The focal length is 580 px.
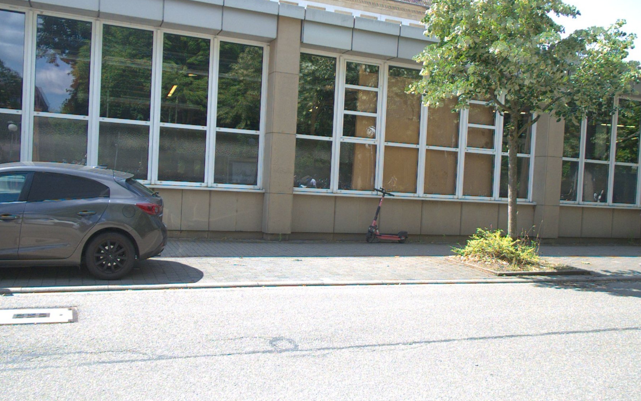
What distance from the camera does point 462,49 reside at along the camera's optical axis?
951 cm

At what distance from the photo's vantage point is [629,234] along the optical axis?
17045mm

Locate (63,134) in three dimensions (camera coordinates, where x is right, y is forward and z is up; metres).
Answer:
(-5.01, 11.21, 1.23)

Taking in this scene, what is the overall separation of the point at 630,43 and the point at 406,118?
516cm

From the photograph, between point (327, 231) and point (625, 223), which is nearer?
point (327, 231)

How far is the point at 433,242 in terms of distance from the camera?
47.4 feet

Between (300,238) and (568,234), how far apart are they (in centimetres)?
795

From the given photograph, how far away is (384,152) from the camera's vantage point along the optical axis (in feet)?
45.7

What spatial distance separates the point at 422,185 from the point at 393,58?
10.2ft

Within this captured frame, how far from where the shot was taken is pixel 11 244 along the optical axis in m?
7.29

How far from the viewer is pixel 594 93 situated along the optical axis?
409 inches

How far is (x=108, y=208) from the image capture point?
770 cm

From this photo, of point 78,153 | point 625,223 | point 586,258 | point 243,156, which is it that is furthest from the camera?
point 625,223

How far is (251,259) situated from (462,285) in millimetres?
3608

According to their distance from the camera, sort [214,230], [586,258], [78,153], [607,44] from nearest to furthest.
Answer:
[607,44], [78,153], [214,230], [586,258]

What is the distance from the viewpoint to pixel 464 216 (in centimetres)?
1475

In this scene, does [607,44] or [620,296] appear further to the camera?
[607,44]

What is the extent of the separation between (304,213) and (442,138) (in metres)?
4.20

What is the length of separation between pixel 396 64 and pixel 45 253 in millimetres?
9254

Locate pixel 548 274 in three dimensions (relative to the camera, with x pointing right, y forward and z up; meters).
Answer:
(4.17, 10.58, -1.29)

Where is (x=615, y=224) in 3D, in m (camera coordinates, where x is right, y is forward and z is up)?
(8.57, 16.80, -0.67)

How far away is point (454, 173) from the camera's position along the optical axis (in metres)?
14.8
